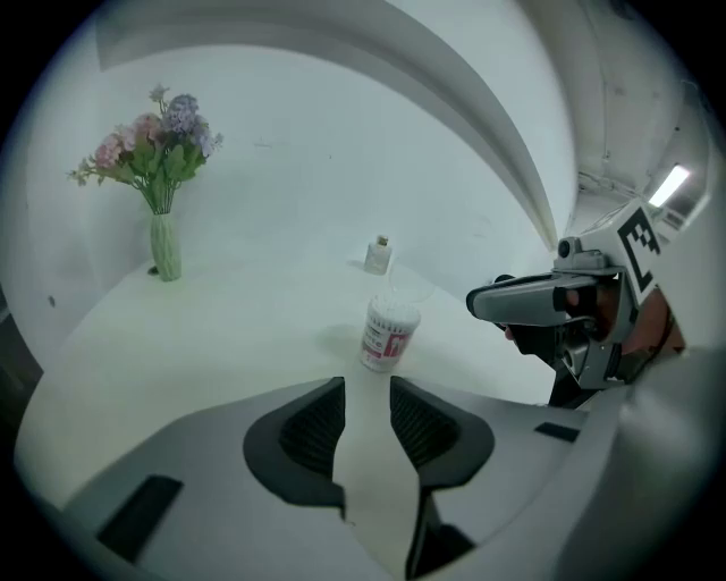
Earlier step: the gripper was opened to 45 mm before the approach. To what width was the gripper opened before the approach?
The gripper was opened to 45 mm.
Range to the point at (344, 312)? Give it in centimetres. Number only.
29.7
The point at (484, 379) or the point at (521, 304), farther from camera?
point at (484, 379)
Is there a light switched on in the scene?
Yes, at the right.
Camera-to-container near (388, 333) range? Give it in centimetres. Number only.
17.1
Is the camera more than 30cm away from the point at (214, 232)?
yes
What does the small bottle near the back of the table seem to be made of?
It looks like clear or frosted glass, though it could be plastic.
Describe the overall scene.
A wide, fisheye view shows a white table against a pale wall, with a vase of flowers on the left, a small bottle towards the back and a white tub with red markings near the middle. Black gripper fingers reach in from the bottom. On the right, a hand holds another gripper-like device with a black-and-white square marker on it.
